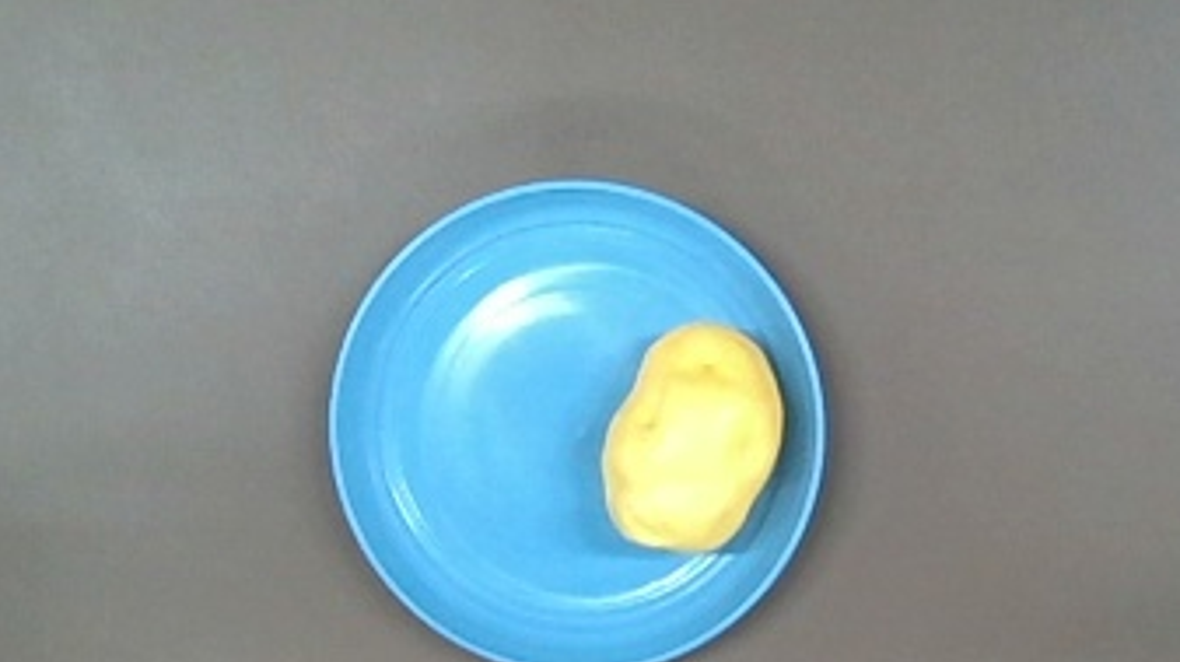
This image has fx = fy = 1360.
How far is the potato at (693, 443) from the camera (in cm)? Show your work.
Physical span ~ 9.0 cm
Edge pixels: (644, 543), (747, 336)
Apparent span = sqrt((747 - 644)**2 + (543 - 336)**2) = 231 px
Distance = focal length * physical span / apparent span = 1360 * 9.0 / 231 = 53.0 cm
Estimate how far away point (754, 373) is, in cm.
52.3
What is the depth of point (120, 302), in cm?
56.7
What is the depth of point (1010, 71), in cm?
53.9
